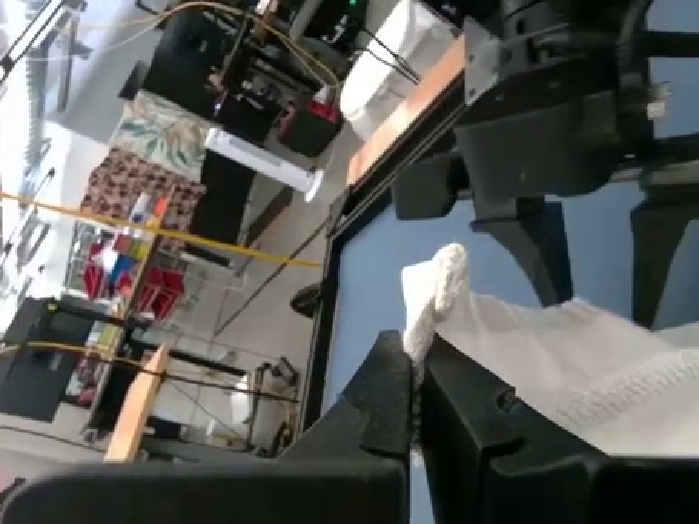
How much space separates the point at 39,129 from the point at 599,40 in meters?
4.755

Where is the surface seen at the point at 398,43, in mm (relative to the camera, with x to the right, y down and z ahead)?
(155, -680, 1550)

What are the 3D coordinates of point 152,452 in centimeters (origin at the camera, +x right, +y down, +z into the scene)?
(-82.7, 80.5, 212.4)

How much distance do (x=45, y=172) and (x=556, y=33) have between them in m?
4.702

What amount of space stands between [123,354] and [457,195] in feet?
10.212

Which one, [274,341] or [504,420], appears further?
[274,341]

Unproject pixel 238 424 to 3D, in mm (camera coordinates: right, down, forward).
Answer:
(-655, 972, 2986)

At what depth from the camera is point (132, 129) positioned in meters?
4.359

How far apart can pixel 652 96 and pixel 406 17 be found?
1.535 meters

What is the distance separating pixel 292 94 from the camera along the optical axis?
462.5 centimetres

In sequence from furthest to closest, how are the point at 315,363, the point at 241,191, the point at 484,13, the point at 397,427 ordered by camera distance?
the point at 241,191 > the point at 315,363 > the point at 484,13 > the point at 397,427

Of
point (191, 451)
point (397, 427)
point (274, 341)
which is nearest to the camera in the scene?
point (397, 427)

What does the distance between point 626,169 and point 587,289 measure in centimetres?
12.0

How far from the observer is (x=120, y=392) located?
9.323ft

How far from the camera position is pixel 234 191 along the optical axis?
15.951 feet

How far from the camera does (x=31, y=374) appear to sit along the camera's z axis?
2775 mm

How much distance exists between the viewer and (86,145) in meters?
4.228

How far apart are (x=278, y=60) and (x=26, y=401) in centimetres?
332.5

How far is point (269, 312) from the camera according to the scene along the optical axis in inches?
155.48

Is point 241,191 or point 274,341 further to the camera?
point 241,191

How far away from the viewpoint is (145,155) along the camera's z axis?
14.347 ft

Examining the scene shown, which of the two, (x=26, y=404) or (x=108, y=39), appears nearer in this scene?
(x=26, y=404)

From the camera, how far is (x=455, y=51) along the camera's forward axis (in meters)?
0.582
